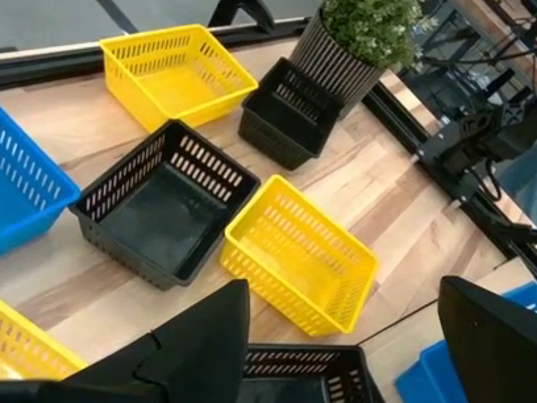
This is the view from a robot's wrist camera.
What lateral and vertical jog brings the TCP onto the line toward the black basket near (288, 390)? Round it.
0.03 m left; 0.23 m down
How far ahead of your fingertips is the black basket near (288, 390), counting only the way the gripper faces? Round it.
0.22 m
